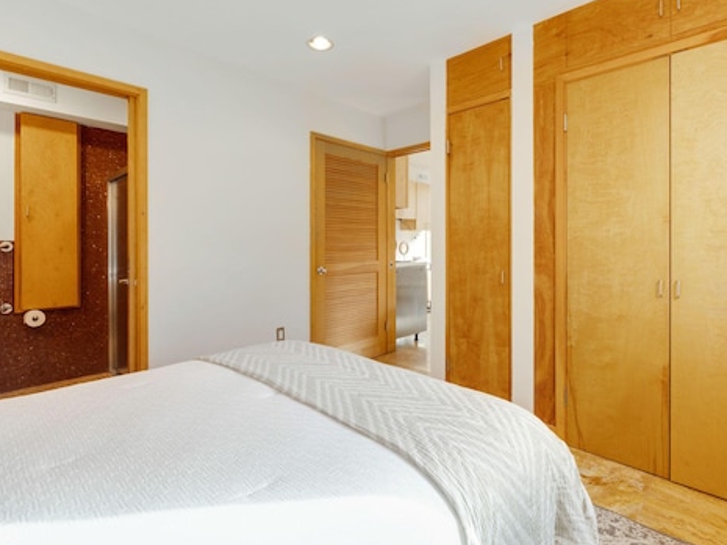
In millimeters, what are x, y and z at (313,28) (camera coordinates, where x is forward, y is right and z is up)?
(2489, -309, 1514)

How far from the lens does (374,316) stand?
14.1 ft

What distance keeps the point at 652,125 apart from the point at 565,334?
1.19m

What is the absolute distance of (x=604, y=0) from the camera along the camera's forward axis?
213 cm

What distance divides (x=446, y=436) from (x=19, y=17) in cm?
285

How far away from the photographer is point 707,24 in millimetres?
1827

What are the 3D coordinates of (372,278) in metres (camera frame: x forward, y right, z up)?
(4.24, 0.10, -0.05)

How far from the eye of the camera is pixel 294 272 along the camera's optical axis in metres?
3.47

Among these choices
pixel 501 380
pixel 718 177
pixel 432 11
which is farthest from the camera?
pixel 501 380

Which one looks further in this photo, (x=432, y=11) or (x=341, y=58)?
(x=341, y=58)

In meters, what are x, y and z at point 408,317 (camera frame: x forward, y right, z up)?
(4.81, 0.52, -0.51)

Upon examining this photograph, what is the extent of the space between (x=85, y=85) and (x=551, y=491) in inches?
117

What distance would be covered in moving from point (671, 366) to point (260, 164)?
113 inches

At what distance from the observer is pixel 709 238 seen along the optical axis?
6.20 feet

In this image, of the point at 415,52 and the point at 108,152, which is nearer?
the point at 415,52

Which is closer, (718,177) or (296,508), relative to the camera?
(296,508)

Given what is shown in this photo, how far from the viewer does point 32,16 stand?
214 cm

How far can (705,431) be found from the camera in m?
1.95

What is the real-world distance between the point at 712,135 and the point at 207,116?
2.91 metres

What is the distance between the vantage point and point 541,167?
2.43 m

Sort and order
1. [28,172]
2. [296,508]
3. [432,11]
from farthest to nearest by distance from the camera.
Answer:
[28,172], [432,11], [296,508]

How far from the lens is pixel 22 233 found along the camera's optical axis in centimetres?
323

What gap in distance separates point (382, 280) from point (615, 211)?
2470mm
